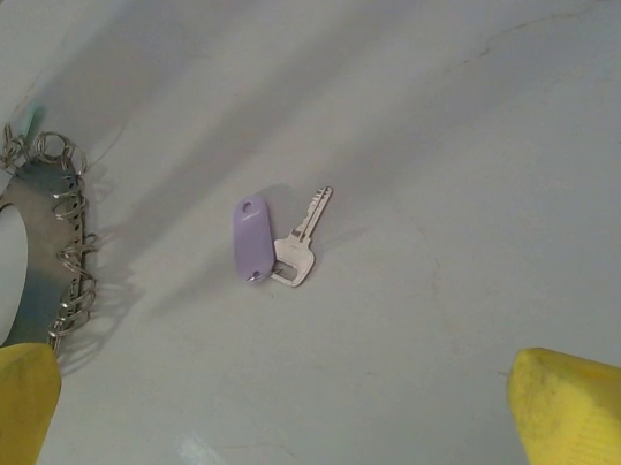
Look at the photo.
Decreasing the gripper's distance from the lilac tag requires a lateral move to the left.
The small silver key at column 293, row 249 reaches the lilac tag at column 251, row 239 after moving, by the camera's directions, 20 mm left, 4 mm up and 9 mm forward.
